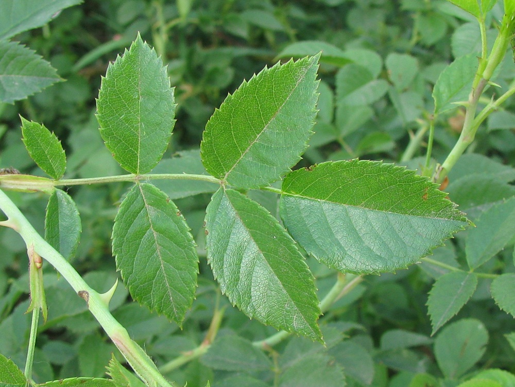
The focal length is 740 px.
Depth to the green leaflet located at 366,214, please. Answer in millimeters. -> 151 millimeters.
Has the pinnate leaf arrangement located at 238,221 got more than 300 millimeters of space between it and the camera? -> No.
So how far is the pinnate leaf arrangement located at 238,221 from the green leaflet located at 366,214 in millimeters? -> 27 millimeters.
Looking at this photo, what's the depth of point 269,104 in millimeters? -> 152 millimeters.
Give an estimate of the distance between point 269,104 and point 276,99. Answer in millimeters. -> 2 millimeters.
How far does the camera sit from point 226,246 in millimeters? -> 153 millimeters.
distance from camera to point 276,99 in millimeters? -> 152 millimeters.
What depth does the camera see point 285,206 at in millimeters? -> 156 millimeters.
